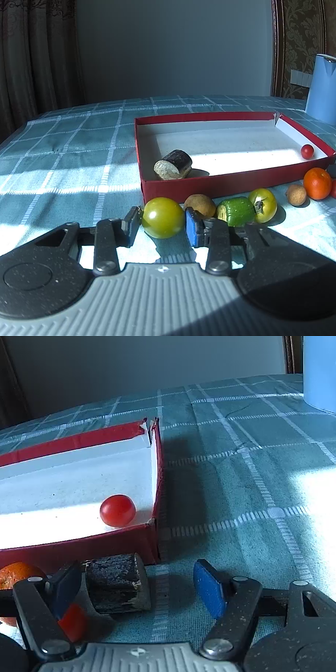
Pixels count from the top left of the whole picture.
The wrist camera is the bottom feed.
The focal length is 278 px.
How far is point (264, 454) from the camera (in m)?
0.260
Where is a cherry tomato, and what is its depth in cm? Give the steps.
Location: (117, 511)
Edge pixels: (99, 511), (136, 511)
Size in the image = 136 - 99 = 37 px
True size ≈ 2.9 cm
Distance from the camera = focal length * true size / size in the image = 278 * 2.9 / 37 = 21.8 cm
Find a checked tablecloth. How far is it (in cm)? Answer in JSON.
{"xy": [288, 482], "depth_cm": 22.0}
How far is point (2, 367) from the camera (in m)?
1.173
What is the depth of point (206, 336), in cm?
88.9
